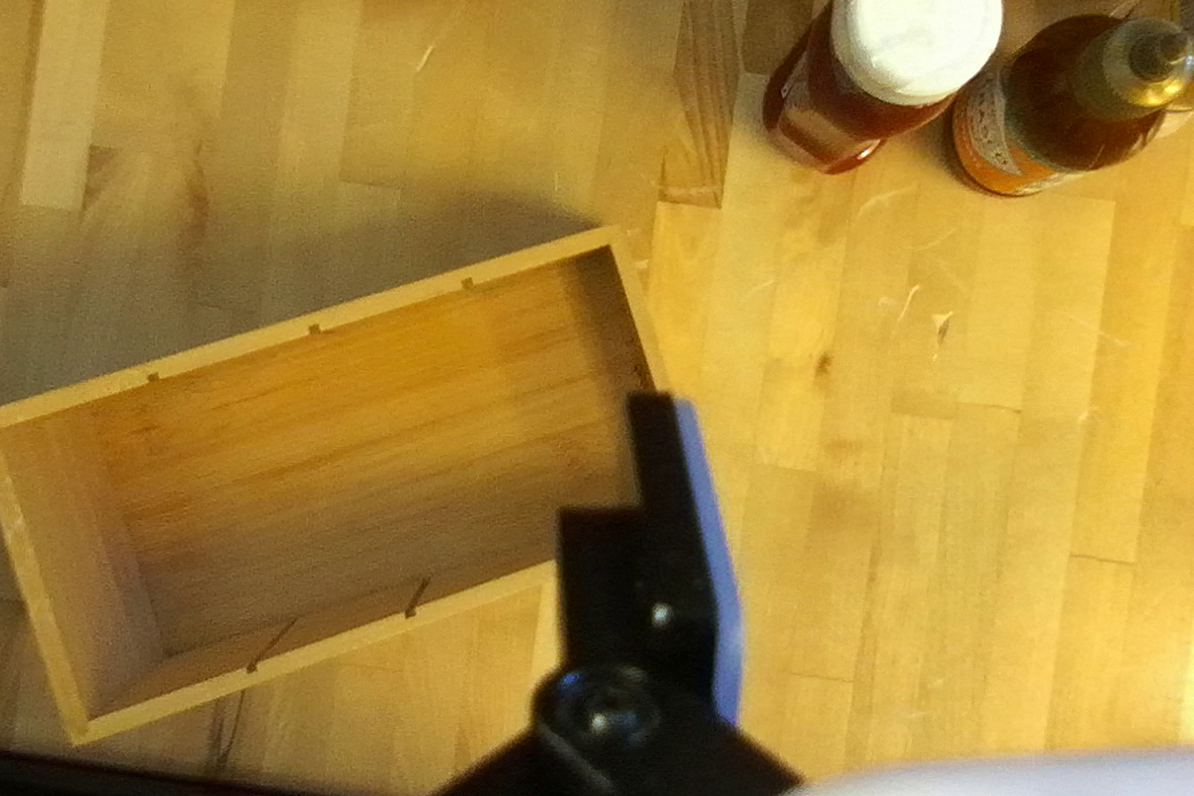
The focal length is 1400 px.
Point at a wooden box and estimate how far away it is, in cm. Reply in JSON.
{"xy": [273, 494], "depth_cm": 61.4}
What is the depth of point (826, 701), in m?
0.613
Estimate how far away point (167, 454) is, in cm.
61.5
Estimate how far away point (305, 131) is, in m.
0.622
